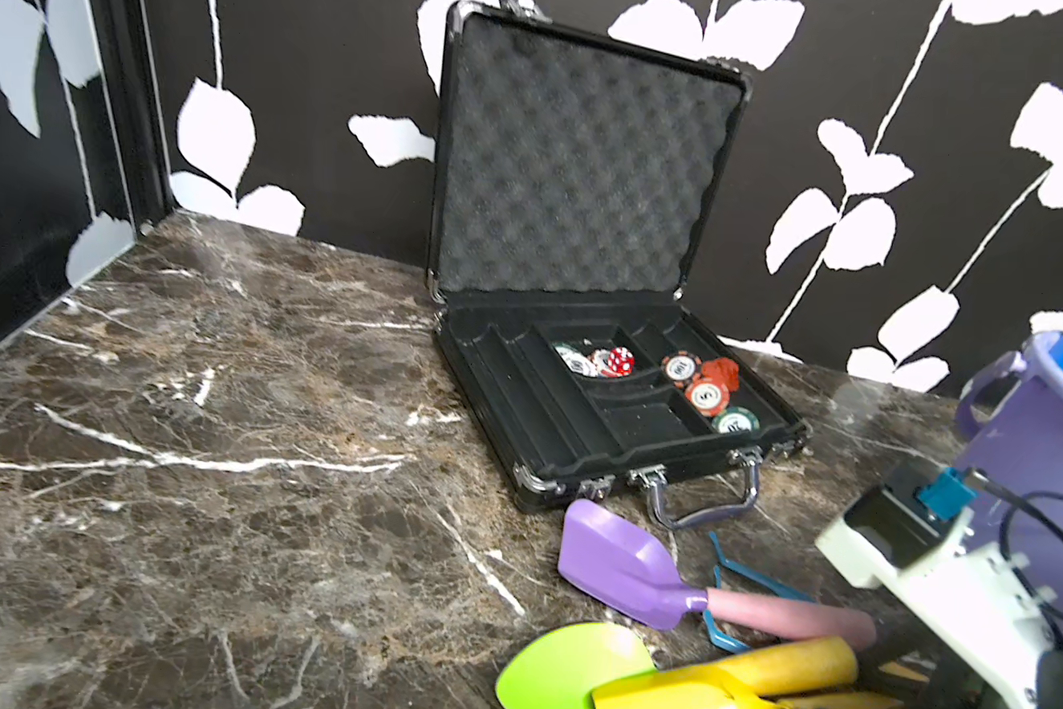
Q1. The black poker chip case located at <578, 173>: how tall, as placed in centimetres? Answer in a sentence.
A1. It stands 22.9 centimetres high.

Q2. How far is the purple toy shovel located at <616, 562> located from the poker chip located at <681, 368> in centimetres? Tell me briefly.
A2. Roughly 24.7 centimetres.

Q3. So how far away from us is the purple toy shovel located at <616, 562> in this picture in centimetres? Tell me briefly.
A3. 34.8 centimetres, roughly.

